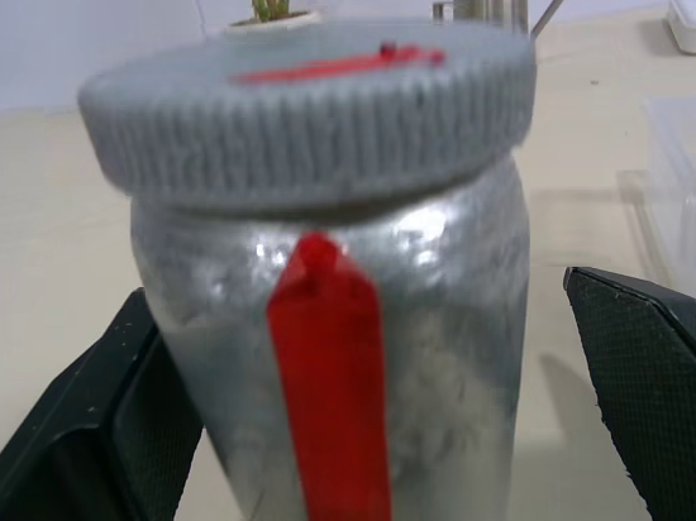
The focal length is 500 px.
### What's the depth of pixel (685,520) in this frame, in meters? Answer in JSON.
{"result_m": 0.064}

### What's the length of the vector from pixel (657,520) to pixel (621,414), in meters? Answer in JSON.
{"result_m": 0.015}

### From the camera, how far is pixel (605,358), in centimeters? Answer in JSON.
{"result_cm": 8.4}

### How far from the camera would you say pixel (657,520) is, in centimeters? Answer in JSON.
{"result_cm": 6.9}

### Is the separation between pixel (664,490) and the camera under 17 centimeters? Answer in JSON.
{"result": true}

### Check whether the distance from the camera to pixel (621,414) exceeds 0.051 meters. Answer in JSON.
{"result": true}

